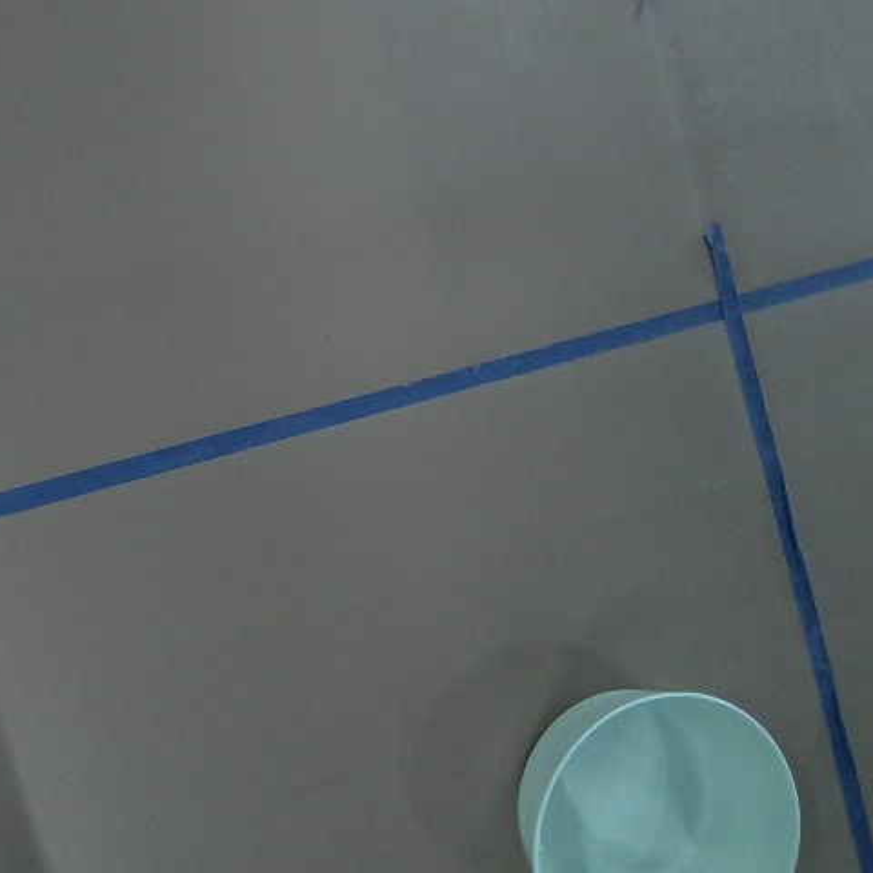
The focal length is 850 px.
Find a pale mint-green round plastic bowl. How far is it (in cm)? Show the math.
Location: (644, 781)
Endpoints: (522, 782), (793, 782)
Size in pixels = 793 - 522 = 271 px
Actual size ≈ 11.2 cm
Depth = focal length × actual size / size in pixels = 850 × 11.2 / 271 = 35.1 cm
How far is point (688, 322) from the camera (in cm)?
40.1
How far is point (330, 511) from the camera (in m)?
0.37
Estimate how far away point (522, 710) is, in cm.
38.2
